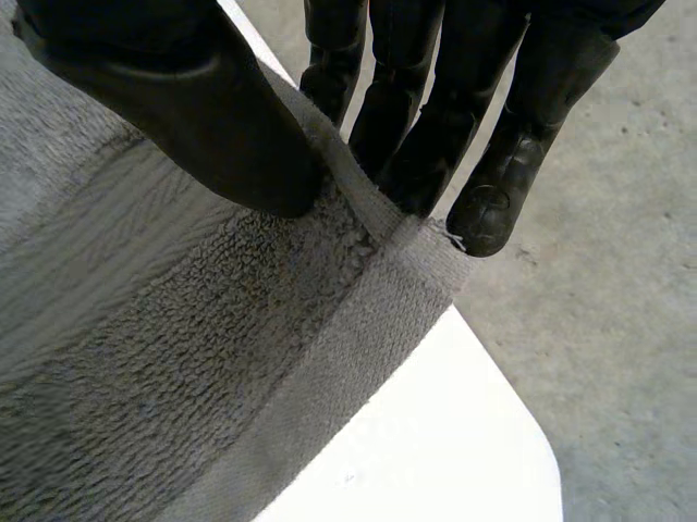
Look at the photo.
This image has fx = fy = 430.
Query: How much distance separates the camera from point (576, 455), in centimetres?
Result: 53.6 cm
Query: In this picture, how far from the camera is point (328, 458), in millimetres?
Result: 237 mm
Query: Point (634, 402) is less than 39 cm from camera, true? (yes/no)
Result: no
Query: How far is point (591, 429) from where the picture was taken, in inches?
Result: 20.5 in
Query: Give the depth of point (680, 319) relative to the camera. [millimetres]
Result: 460 mm
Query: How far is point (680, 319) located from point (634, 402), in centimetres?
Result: 11.2 cm
